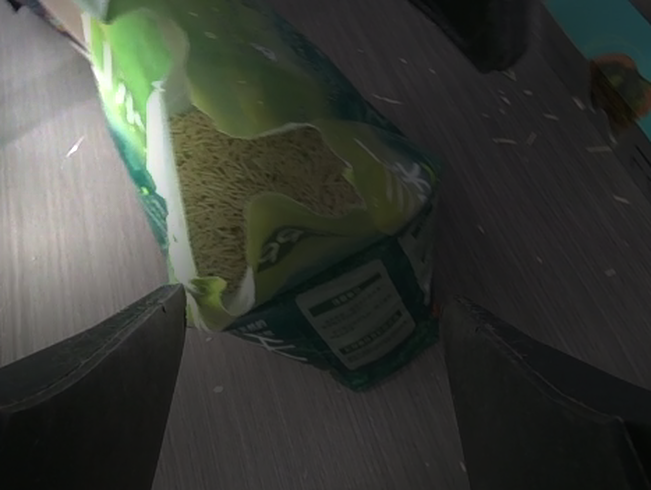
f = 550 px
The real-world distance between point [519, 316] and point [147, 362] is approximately twenty-six centimetres.
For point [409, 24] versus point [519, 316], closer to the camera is point [519, 316].
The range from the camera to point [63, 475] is eight centimetres.
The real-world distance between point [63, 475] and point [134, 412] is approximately three centimetres.
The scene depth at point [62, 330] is forty-three centimetres.
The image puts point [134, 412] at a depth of eleven centimetres.
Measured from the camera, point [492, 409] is eleven centimetres away.
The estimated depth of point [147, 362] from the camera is twelve centimetres.
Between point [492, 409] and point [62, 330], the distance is forty centimetres.
